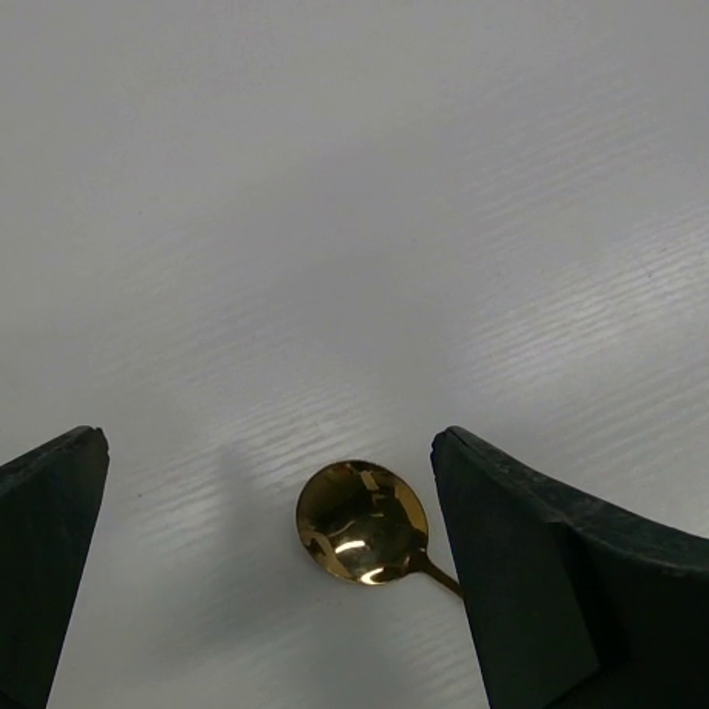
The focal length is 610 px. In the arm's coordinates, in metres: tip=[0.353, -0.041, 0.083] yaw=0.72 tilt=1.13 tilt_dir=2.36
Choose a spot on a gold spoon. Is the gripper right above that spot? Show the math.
Gold spoon: at (359, 517)
Where the gripper would land: (303, 462)
Error right in the picture: about 0.020 m
Error up in the picture: about -0.019 m
Picture right, in the arm's axes = (cos(yaw), sin(yaw)) = (cos(0.72), sin(0.72)) = (0.752, 0.659)
Picture up, in the arm's axes = (-sin(yaw), cos(yaw)) = (-0.659, 0.752)
Move = error right * picture right + error up * picture up = 0.020 * (0.752, 0.659) + (-0.019) * (-0.659, 0.752) = (0.028, -0.001) m
Goal = tip + move = (0.353, -0.041) + (0.028, -0.001) = (0.381, -0.042) m
Length of the move = sqrt(0.028^2 + (-0.001)^2) = 0.028 m
Lined up (within 0.02 m)? 0.028 >= 0.02, so no
